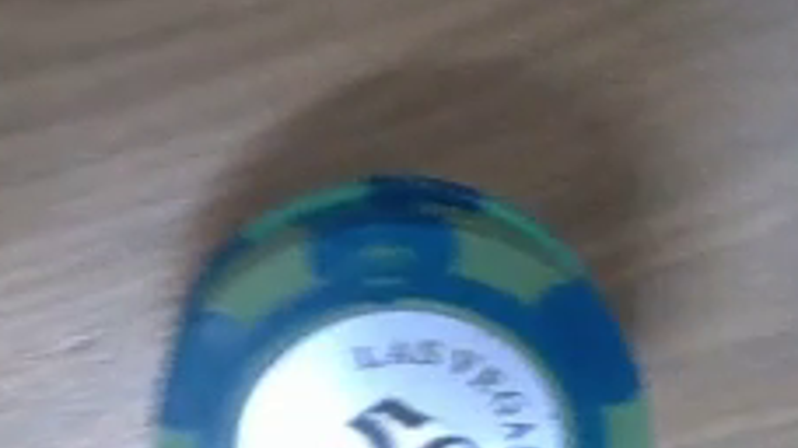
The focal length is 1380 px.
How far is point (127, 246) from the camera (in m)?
0.12
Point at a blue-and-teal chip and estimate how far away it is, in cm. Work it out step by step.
Pixel: (404, 425)
Endpoints: (162, 418), (645, 418)
Span in pixels = 645 - 162 = 483 px
True span ~ 3.8 cm
Depth = focal length * true span / span in pixels = 1380 * 3.8 / 483 = 10.9 cm
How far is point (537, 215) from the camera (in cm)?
11.5
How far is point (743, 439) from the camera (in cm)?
12.3
